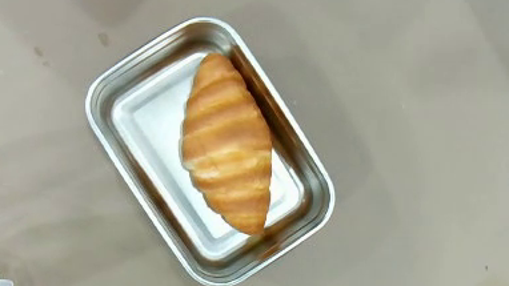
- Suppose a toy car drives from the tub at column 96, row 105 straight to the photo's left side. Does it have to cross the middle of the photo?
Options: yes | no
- no
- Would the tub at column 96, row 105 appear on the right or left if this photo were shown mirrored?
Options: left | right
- right
